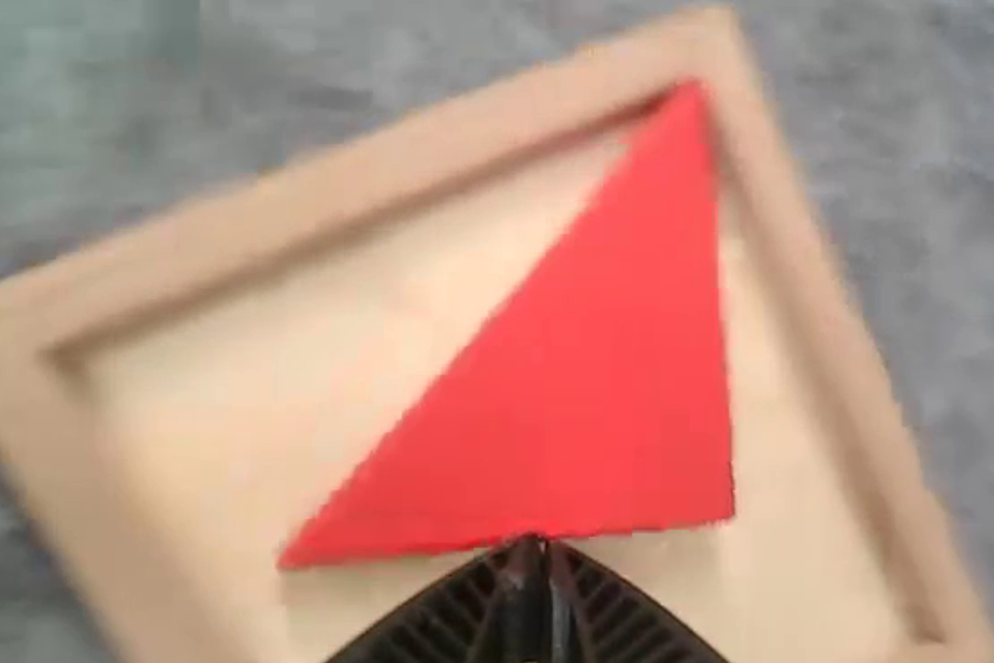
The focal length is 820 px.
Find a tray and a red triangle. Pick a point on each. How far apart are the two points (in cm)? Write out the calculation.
Tray: at (361, 172), depth ≈ 12.4 cm
Red triangle: at (575, 406), depth ≈ 13.1 cm
Gap in the image plane ≈ 4.8 cm
Depth gap = 13.1 - 12.4 = 0.7 cm
Straight-line distance = sqrt(gap in the image plane^2 + depth gap^2) = sqrt(4.8^2 + 0.7^2) = 4.9 cm
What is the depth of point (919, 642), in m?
0.154
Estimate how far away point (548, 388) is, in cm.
13.0
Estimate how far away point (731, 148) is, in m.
0.140
